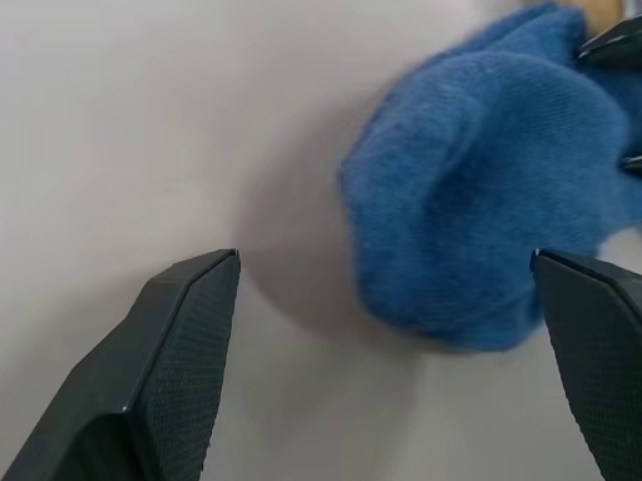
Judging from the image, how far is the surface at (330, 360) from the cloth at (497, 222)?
5 cm

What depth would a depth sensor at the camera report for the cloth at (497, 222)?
12 cm

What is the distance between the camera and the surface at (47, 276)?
9 cm

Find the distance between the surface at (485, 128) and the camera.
12 cm

